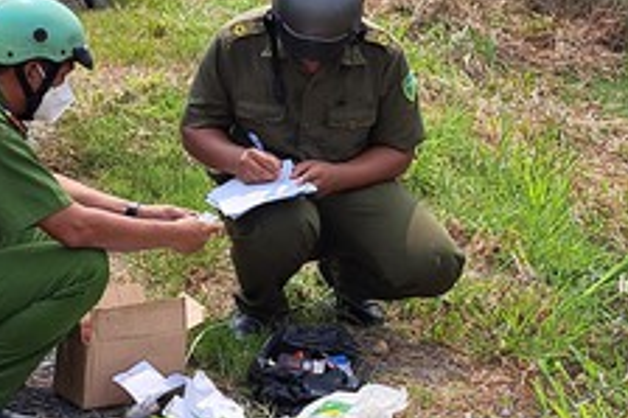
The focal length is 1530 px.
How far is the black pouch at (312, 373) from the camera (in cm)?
431.2
